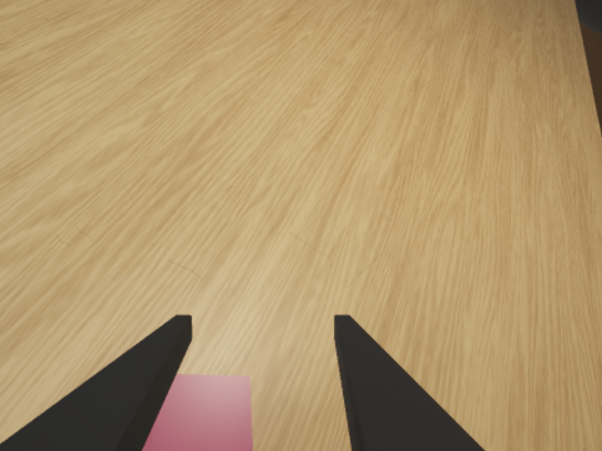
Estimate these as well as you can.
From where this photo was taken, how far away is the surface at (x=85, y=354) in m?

Approximately 0.222 metres

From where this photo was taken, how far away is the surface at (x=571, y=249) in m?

Approximately 0.432 metres

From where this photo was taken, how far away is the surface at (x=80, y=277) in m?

Approximately 0.243 metres

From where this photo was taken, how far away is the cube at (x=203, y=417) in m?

Approximately 0.188 metres

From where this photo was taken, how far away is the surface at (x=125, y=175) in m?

Approximately 0.292 metres

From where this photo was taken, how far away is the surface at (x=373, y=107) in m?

Approximately 0.449 metres

